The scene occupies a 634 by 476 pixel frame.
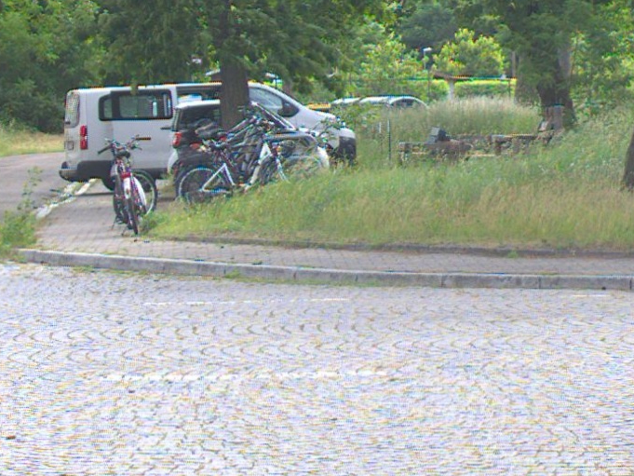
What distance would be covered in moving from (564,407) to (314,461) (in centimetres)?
238

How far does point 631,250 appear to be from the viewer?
90.4 feet

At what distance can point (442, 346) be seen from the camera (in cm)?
1859

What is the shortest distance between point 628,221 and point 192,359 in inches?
444

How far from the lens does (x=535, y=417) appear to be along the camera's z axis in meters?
14.9

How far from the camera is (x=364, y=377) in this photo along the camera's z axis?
17.0 meters

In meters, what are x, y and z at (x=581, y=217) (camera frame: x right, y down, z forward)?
(2.43, -0.18, 29.26)

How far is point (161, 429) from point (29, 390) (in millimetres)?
2148

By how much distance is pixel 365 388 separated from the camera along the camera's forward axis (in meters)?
16.5

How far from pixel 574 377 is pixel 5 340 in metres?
4.52

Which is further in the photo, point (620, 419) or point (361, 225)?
point (361, 225)

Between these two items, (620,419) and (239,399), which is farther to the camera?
(239,399)

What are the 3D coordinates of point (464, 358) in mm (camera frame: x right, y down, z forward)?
(827, 673, 17997)

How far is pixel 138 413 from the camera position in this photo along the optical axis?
15.6 meters

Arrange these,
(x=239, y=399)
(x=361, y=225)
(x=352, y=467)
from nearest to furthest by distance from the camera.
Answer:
(x=352, y=467) → (x=239, y=399) → (x=361, y=225)

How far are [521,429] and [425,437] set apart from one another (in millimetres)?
512

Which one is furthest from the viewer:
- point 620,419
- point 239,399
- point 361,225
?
point 361,225

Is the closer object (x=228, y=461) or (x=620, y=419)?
(x=228, y=461)

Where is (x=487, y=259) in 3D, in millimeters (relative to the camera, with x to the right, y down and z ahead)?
(1490, 186, 27899)

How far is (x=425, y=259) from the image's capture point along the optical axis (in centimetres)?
2823

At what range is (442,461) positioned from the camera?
1319cm

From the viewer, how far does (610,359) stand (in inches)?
703

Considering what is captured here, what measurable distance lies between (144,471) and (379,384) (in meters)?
3.99
